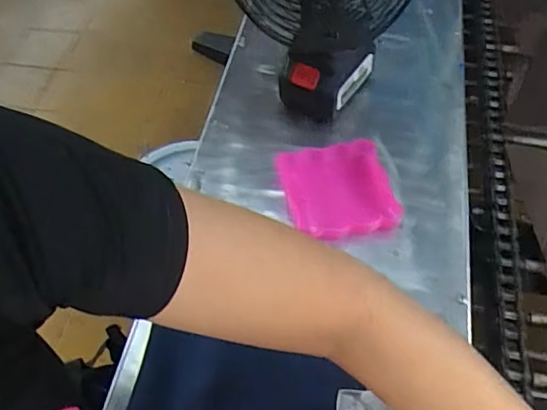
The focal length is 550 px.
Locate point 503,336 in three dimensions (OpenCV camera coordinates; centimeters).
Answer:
(21.1, 12.1, 50.2)

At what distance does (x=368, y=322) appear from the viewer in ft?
1.025

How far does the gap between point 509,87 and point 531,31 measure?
0.094 meters

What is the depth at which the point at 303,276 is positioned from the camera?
30.1 cm

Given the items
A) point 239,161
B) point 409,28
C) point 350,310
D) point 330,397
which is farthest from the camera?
point 409,28

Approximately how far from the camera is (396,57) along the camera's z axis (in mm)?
705

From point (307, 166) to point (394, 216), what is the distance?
107 mm

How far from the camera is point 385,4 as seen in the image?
0.508 metres

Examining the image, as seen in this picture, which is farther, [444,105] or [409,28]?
[409,28]

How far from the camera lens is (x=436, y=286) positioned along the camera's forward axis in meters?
0.510

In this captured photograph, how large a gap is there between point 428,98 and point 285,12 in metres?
0.200

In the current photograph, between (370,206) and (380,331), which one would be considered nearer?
(380,331)

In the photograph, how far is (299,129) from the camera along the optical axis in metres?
0.629

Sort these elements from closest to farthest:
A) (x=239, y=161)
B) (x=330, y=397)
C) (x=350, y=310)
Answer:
(x=350, y=310) → (x=330, y=397) → (x=239, y=161)

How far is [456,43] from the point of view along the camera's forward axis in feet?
2.309

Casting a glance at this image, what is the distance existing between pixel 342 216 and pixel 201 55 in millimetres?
1447

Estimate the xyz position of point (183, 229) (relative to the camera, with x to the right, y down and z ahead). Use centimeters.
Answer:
(-4.3, 1.2, 25.9)

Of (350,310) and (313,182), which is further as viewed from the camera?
(313,182)

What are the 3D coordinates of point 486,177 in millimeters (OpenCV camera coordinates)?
(237, -30, 608)

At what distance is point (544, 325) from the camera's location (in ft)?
1.663

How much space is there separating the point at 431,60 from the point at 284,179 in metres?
0.268

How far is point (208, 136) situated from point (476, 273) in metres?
0.326

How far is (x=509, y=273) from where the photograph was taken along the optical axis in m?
0.538
